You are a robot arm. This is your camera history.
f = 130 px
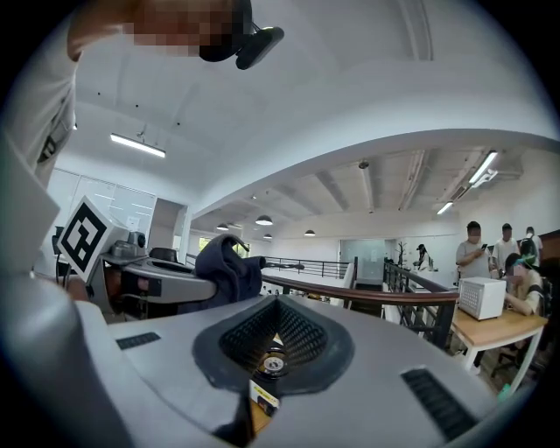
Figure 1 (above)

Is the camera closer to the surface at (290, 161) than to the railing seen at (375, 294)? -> nope
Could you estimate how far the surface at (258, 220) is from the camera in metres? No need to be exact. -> Looks like 3.8 meters.
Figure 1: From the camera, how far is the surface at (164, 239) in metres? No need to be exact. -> The depth is 3.9 meters.
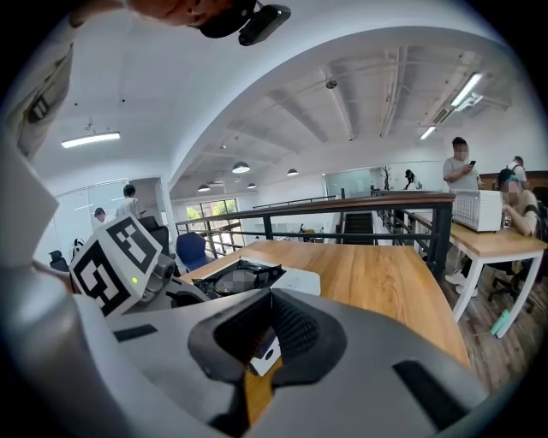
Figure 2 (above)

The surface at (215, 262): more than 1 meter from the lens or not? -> nope
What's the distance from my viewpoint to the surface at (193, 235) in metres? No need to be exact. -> Roughly 1.7 meters from the viewpoint.
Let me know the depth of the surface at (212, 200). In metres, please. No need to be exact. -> It's about 6.4 meters away.
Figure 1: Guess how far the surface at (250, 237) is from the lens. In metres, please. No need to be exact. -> Roughly 7.0 meters from the viewpoint.
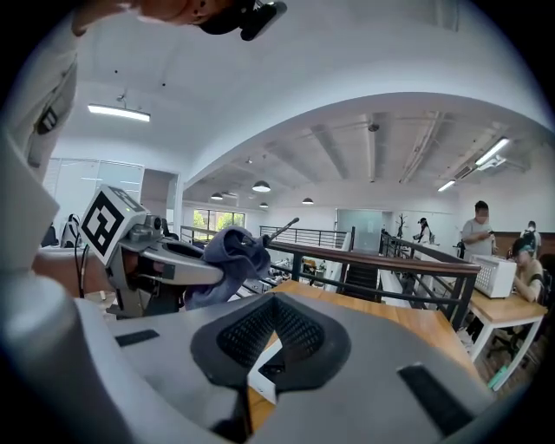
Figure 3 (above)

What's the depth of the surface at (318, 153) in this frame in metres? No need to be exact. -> Estimated at 3.9 meters.
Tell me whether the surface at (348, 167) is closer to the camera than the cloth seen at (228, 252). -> nope
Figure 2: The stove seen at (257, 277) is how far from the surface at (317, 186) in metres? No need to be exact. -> It comes to 6.7 meters.
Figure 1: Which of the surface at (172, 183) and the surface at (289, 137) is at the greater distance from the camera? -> The surface at (172, 183) is more distant.
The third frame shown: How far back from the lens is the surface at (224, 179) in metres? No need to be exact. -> Somewhere near 5.9 meters.
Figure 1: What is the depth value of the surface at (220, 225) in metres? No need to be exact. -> Roughly 5.5 meters from the viewpoint.
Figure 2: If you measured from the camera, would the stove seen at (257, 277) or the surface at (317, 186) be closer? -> Pretty sure it's the stove seen at (257, 277).
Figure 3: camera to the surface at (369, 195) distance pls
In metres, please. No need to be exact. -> Roughly 5.2 meters from the viewpoint.
